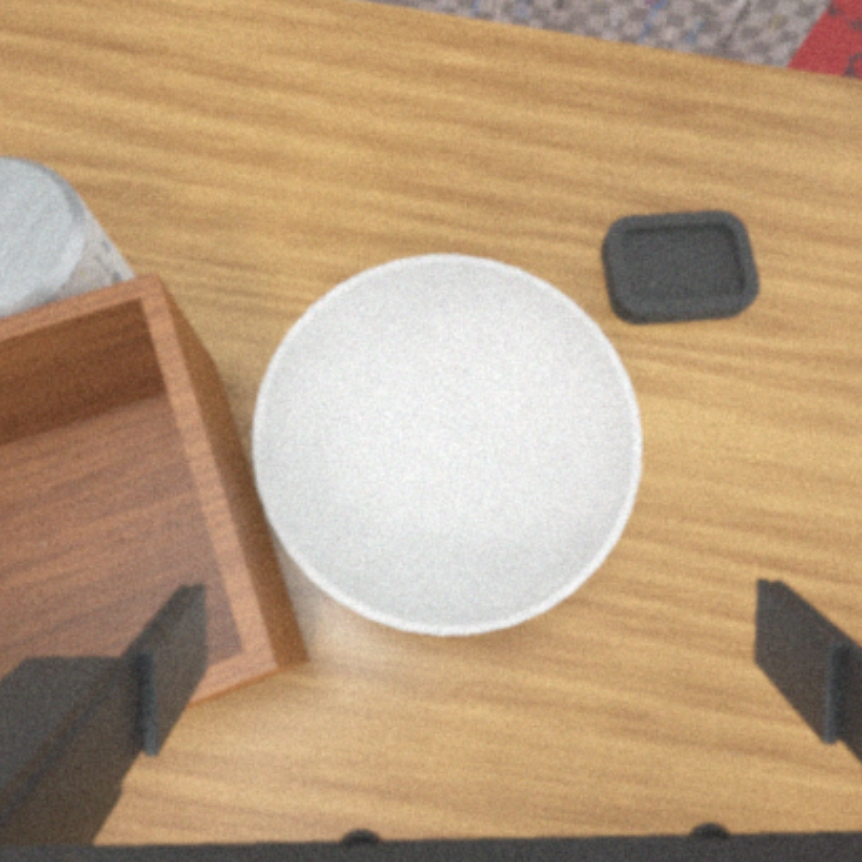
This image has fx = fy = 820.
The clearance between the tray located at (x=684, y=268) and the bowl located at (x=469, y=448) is 6 centimetres.
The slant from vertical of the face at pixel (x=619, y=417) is 11°.
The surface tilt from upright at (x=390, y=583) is 34°.
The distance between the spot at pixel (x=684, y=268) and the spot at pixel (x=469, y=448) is 15 centimetres.
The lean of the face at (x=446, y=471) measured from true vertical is 90°.
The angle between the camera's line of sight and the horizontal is 76°.
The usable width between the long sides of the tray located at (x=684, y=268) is 4 centimetres.
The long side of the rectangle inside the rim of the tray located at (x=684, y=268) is 6 centimetres.
